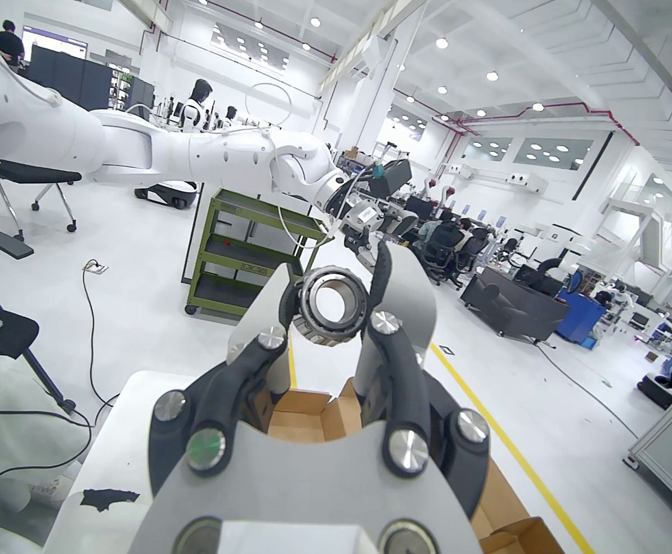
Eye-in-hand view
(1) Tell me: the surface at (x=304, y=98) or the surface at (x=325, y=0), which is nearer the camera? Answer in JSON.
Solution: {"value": "surface at (x=325, y=0)"}
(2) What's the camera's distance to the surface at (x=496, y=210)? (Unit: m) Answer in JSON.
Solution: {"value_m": 5.7}
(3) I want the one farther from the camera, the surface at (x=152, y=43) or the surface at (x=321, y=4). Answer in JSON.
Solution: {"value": "surface at (x=152, y=43)"}
